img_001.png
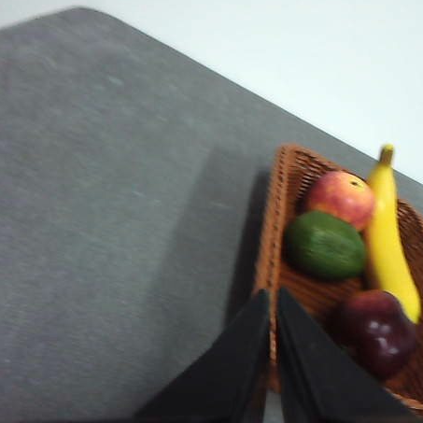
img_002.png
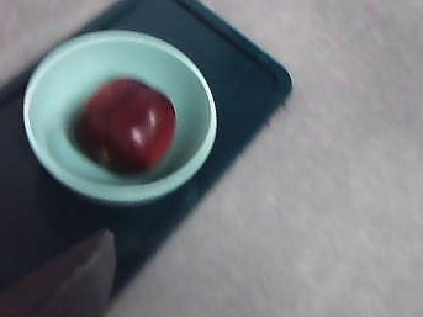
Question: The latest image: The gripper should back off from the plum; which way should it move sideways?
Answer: right

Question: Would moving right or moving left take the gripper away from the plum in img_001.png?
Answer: left

